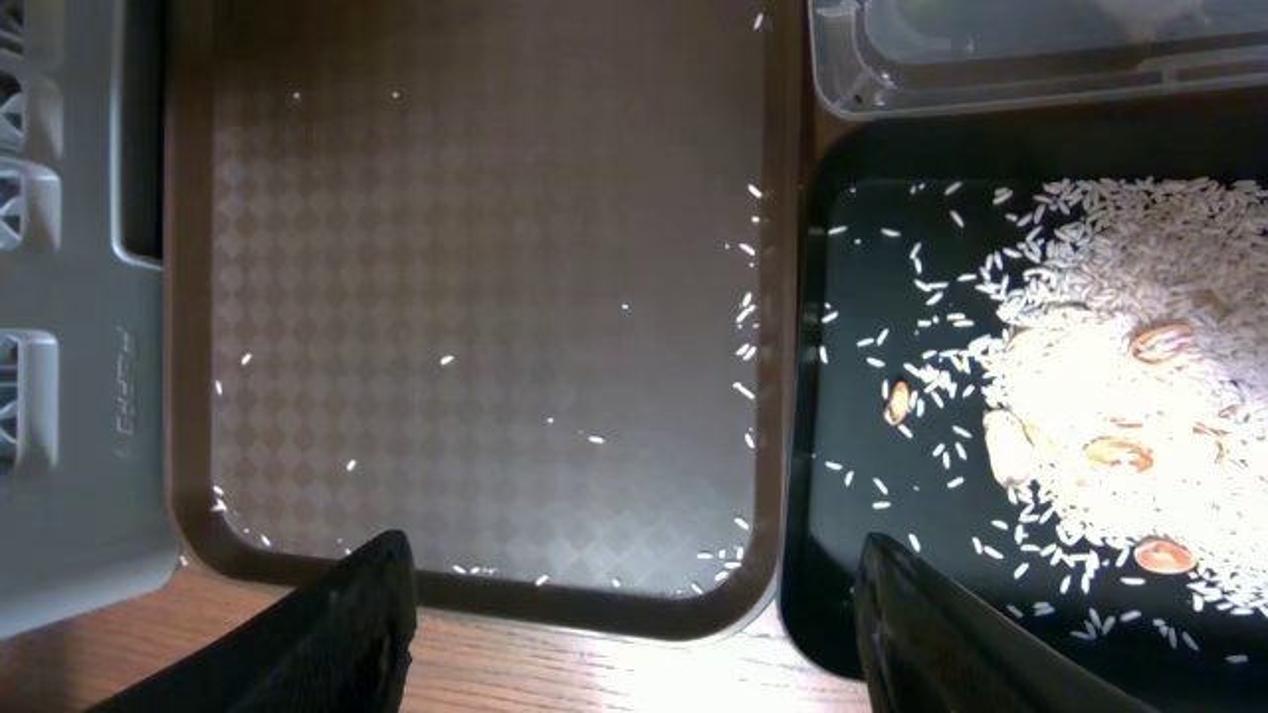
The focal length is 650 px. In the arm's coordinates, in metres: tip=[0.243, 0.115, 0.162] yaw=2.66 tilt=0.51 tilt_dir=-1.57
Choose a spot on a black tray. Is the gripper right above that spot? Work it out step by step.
Black tray: pixel (1195, 137)
Where the gripper would land: (732, 448)
Gap right in the picture ≈ 0.156 m
Gap up in the picture ≈ 0.113 m
Picture right, in the arm's axes = (cos(yaw), sin(yaw)) = (cos(2.66), sin(2.66)) = (-0.886, 0.463)
Picture up, in the arm's axes = (-sin(yaw), cos(yaw)) = (-0.463, -0.886)
Move = gap right × picture right + gap up × picture up = 0.156 × (-0.886, 0.463) + 0.113 × (-0.463, -0.886) = (-0.191, -0.028) m
Target = tip + move = (0.243, 0.115) + (-0.191, -0.028) = (0.052, 0.087) m
Length of the move = √((-0.191)² + (-0.028)²) = 0.193 m
Lined up (within 0.02 m)? 0.193 ≥ 0.02, so no
